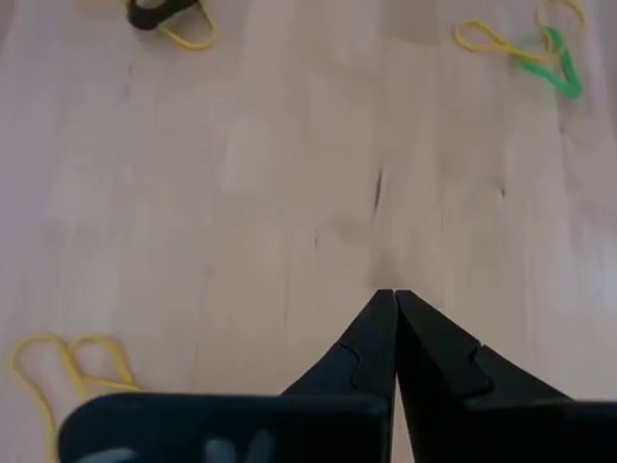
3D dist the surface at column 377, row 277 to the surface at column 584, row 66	249 millimetres
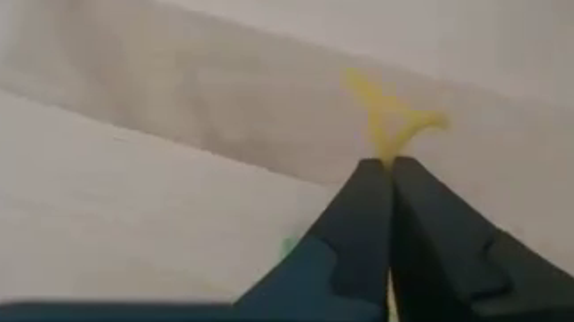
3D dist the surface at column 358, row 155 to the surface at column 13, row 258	136 millimetres
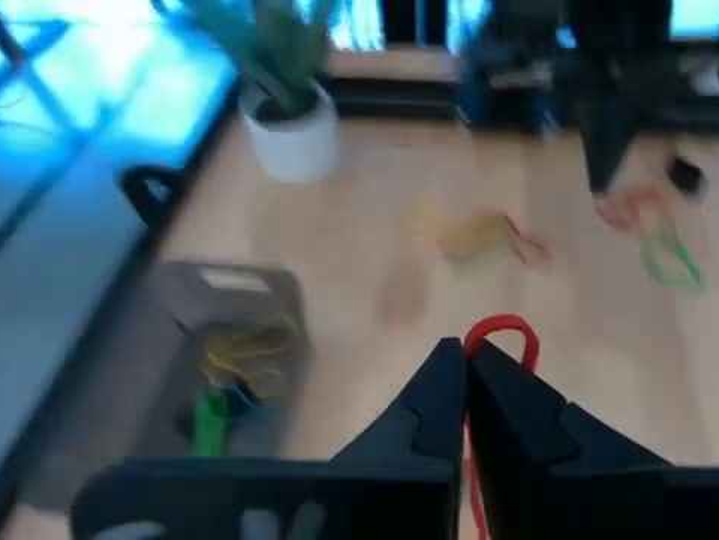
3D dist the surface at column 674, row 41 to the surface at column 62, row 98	2780 millimetres
